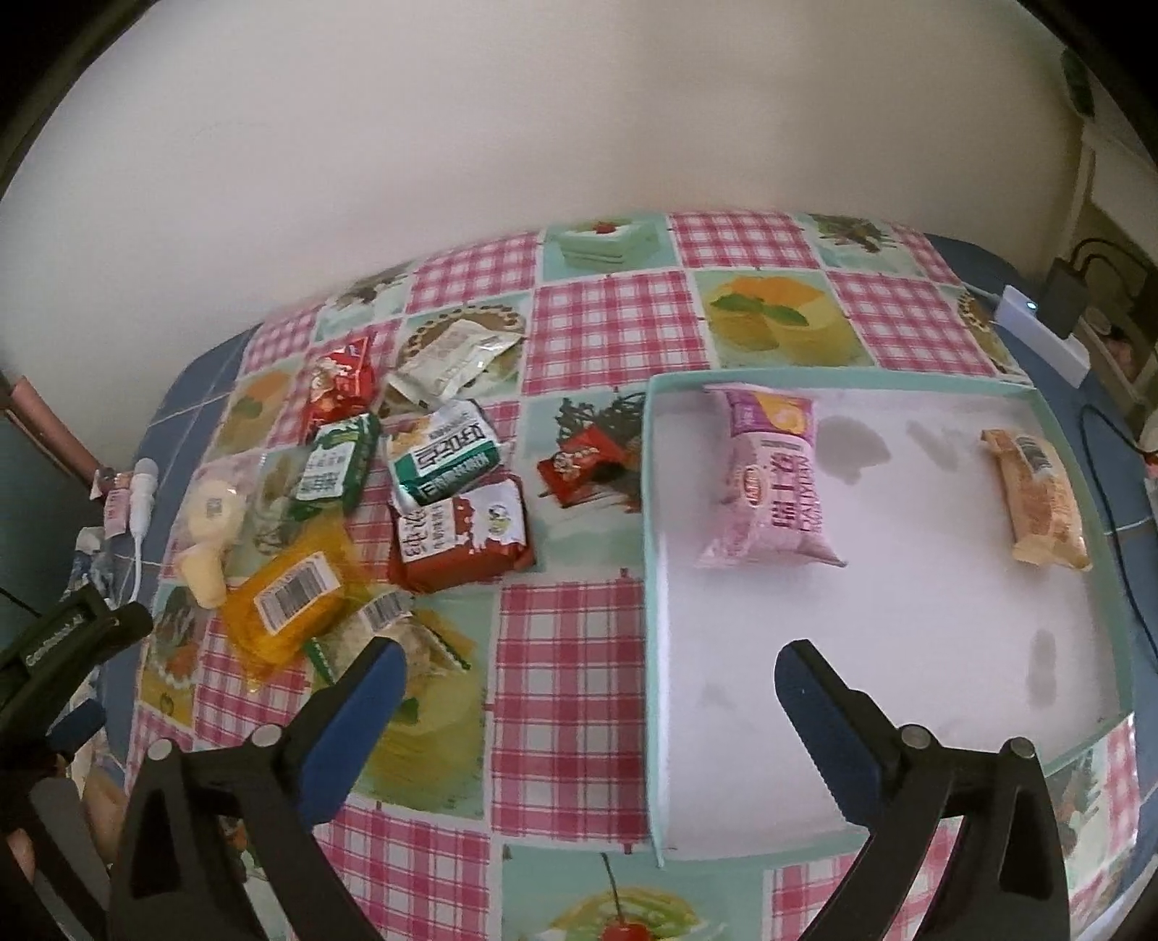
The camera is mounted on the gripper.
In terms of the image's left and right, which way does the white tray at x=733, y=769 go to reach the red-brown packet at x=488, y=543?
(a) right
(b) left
b
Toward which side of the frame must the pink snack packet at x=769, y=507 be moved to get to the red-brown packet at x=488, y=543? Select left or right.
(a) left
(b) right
a
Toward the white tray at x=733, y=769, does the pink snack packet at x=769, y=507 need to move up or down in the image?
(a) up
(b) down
b
